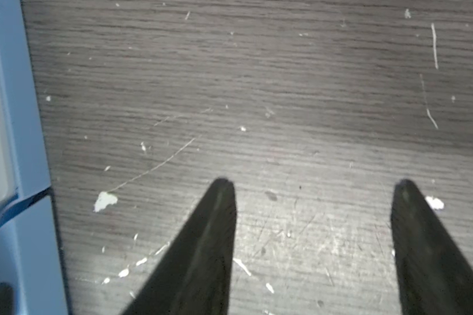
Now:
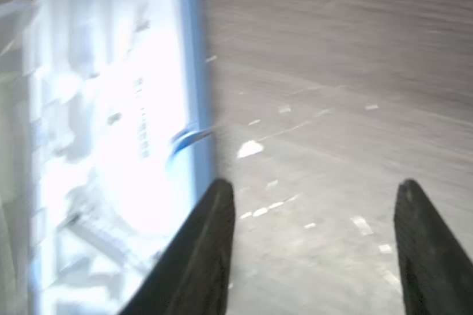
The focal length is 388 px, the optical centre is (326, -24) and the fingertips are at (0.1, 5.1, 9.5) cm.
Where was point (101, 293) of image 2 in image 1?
out of view
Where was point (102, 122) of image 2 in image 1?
out of view
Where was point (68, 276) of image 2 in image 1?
out of view
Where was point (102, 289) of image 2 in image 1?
out of view
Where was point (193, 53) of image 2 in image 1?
[12, 98]
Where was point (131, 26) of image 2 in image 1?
out of view
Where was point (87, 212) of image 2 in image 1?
out of view
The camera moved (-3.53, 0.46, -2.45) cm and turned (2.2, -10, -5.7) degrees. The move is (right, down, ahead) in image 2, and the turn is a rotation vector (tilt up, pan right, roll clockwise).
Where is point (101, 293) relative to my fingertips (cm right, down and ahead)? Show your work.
In image 1: out of view, so can't triangulate
Depth by eye: about 19.8 cm
Right of the camera: about -11.5 cm
Down from the camera: about 15.1 cm
From the fingertips = (right, down, depth) - fingertips = (-11.5, 15.1, 19.8) - (0.1, 5.1, 9.5) = (-11.6, 10.0, 10.3) cm
Between the fingers? no
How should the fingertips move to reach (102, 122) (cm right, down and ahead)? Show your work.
In image 1: out of view, so can't triangulate
Depth by eye: about 21.2 cm
Right of the camera: about -12.2 cm
Down from the camera: about 7.4 cm
From the fingertips = (right, down, depth) - fingertips = (-12.2, 7.4, 21.2) - (0.1, 5.1, 9.5) = (-12.3, 2.3, 11.7) cm
Between the fingers? no
